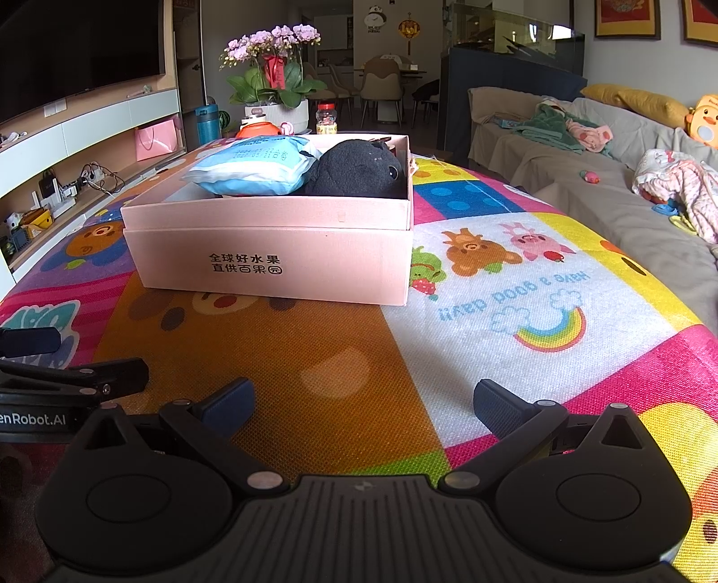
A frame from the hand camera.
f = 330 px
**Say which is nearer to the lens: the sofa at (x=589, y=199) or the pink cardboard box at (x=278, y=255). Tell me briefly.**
It's the pink cardboard box.

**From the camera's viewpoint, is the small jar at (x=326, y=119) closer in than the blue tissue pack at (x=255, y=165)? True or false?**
false

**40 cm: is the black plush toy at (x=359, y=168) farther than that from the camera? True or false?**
false

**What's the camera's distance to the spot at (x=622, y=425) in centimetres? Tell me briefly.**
I'd estimate 6.4 cm.

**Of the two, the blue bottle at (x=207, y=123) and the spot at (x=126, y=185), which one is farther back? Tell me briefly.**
The spot at (x=126, y=185), by depth.

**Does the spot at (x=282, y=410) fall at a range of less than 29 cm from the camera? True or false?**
true

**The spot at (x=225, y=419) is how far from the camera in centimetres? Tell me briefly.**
9.6 cm or so.

